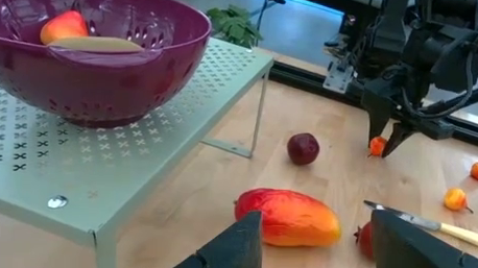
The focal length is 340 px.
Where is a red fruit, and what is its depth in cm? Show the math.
Location: (303, 143)
Edge pixels: (301, 133), (305, 164)
Size in the image = sqrt((305 - 301)**2 + (164 - 133)**2) = 31 px
Actual size ~ 4.5 cm
Depth = focal length * actual size / size in the image = 340 * 4.5 / 31 = 49.4 cm
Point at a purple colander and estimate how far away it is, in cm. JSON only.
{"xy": [98, 88], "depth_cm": 17.8}
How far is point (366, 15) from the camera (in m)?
1.010
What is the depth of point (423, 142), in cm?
64.7
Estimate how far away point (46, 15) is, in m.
0.235
